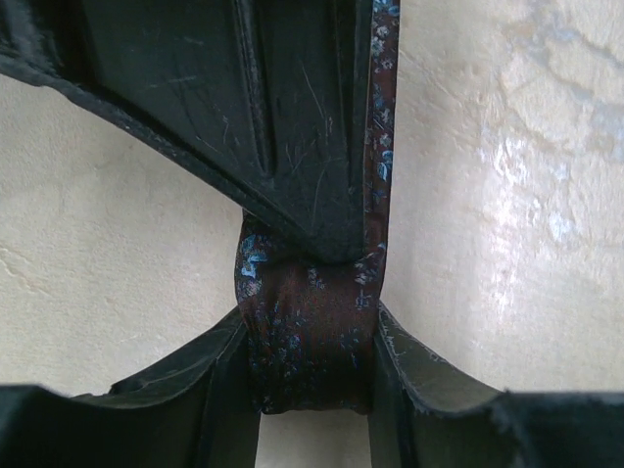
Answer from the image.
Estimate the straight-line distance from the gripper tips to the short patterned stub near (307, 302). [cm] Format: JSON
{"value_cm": 3.2}
